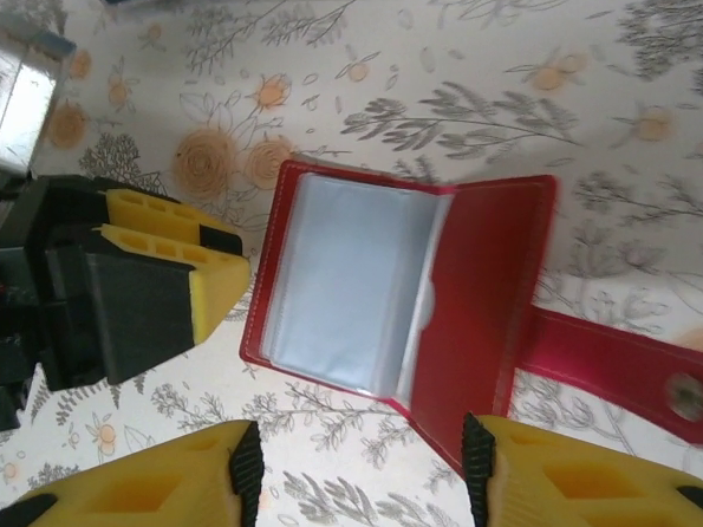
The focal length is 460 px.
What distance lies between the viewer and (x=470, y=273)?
170 mm

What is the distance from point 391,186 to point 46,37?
0.143 m

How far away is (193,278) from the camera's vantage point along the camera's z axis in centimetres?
17.3

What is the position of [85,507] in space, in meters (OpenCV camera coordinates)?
(-0.035, 0.032, 0.061)

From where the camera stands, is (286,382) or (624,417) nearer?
(624,417)

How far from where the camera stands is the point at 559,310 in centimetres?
19.7

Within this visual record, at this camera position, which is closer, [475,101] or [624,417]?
[624,417]

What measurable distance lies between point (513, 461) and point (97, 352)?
0.163 m

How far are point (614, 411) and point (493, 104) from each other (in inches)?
5.64

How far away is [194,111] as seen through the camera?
0.260 metres

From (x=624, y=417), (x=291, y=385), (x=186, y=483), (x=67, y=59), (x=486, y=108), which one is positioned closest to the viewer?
(x=186, y=483)

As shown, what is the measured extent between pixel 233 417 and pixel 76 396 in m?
0.108

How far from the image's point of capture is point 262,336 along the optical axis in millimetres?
230

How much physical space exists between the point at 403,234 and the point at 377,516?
0.134 meters

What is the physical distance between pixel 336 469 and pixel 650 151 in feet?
0.659

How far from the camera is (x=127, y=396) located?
0.264 m

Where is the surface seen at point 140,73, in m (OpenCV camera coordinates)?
(-0.126, -0.113, 0.273)

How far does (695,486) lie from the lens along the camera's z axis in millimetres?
63

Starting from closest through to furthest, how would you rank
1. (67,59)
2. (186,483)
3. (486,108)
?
(186,483) → (67,59) → (486,108)

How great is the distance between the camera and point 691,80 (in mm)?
186

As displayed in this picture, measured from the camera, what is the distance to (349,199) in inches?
8.76

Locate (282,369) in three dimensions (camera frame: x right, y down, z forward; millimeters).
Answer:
(-34, 52, 228)
